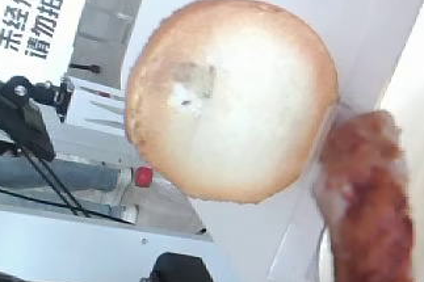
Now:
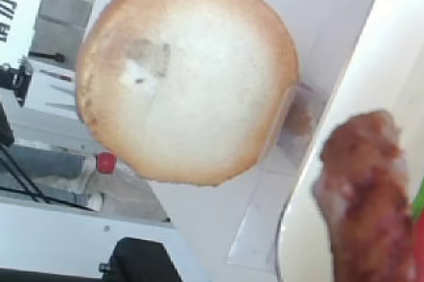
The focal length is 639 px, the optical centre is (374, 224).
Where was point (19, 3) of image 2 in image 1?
[58, 21]
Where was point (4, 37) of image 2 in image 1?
[44, 54]
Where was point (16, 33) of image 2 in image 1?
[56, 50]
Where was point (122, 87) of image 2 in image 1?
[169, 108]
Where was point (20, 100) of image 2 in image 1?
[61, 116]
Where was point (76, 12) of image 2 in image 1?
[113, 29]
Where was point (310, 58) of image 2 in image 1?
[349, 77]
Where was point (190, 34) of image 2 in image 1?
[235, 57]
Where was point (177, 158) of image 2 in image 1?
[221, 176]
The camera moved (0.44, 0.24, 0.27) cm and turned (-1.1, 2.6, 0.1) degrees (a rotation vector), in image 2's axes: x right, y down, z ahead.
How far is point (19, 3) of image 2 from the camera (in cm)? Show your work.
Match in image 1: (58, 21)
Lens distortion: too large to triangulate
Depth ≈ 302.4 cm
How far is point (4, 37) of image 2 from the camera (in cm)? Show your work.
Match in image 1: (44, 54)
Lens distortion: too large to triangulate
Depth ≈ 304.6 cm
